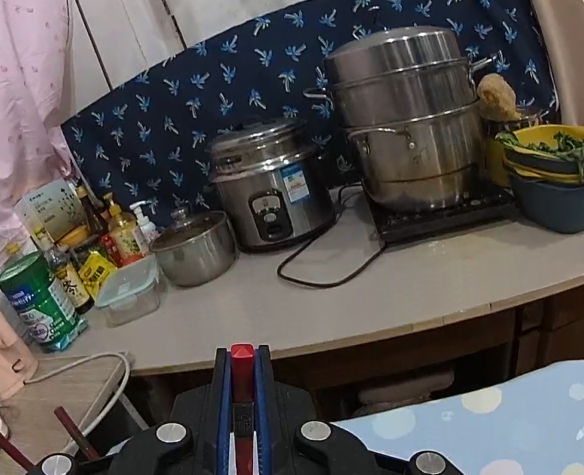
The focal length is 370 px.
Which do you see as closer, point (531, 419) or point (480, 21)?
point (531, 419)

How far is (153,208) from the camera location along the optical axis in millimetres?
1122

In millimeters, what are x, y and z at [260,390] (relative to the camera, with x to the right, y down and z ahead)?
(-8, 42, 95)

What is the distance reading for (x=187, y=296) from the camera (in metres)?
0.739

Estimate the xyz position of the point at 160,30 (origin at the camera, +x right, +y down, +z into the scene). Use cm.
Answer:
(-37.9, -64.9, 95.9)

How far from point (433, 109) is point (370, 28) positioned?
1.383 ft

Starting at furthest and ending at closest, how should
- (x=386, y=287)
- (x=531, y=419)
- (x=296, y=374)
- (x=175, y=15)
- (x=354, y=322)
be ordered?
(x=175, y=15), (x=296, y=374), (x=386, y=287), (x=354, y=322), (x=531, y=419)

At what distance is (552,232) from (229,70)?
833mm

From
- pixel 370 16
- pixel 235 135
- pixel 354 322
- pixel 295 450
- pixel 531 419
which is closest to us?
pixel 295 450

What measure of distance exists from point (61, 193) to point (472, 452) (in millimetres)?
1182

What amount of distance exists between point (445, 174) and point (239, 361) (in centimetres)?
59.2

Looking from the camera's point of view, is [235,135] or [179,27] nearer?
[235,135]

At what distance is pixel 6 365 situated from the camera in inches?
19.66

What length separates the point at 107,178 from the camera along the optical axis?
107.2 centimetres

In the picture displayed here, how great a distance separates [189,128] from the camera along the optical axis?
0.985 meters

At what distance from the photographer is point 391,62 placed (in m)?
0.537

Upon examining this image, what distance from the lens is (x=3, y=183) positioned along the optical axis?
772 millimetres

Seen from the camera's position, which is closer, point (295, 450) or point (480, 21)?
point (295, 450)

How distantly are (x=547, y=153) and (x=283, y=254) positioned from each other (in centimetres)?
55.7

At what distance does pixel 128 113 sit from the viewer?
97.1cm

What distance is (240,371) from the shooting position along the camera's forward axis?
0.111 m

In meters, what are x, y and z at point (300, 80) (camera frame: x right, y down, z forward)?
(0.030, -0.407, 0.902)

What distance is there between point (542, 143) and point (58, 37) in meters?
1.337
